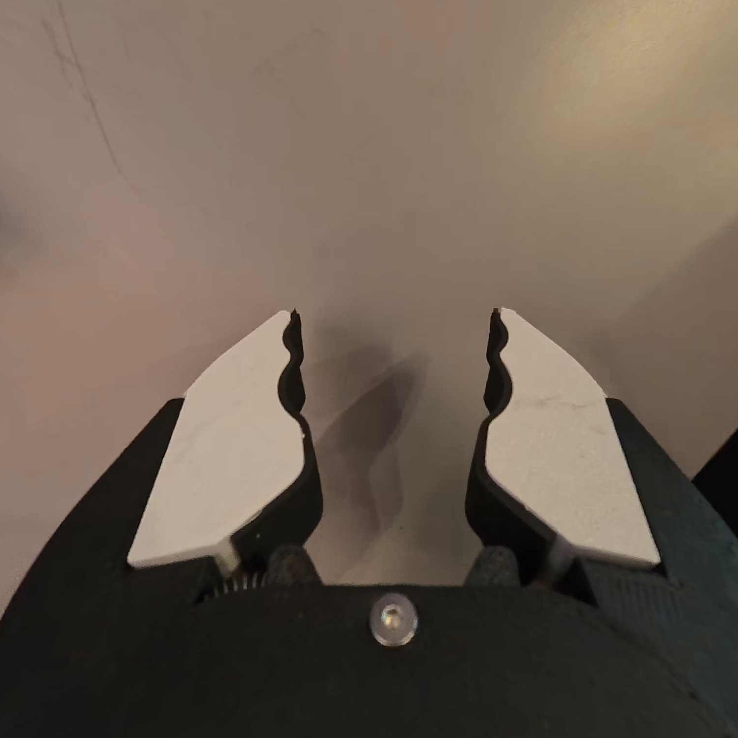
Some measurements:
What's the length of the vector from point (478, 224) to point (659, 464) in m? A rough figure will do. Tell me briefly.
Looks like 0.12 meters.
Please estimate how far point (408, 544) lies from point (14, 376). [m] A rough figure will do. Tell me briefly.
Just about 0.17 meters.
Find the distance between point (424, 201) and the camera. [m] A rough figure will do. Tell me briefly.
It's roughly 0.16 meters from the lens.
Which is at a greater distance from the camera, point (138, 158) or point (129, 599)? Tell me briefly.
Point (138, 158), by depth.
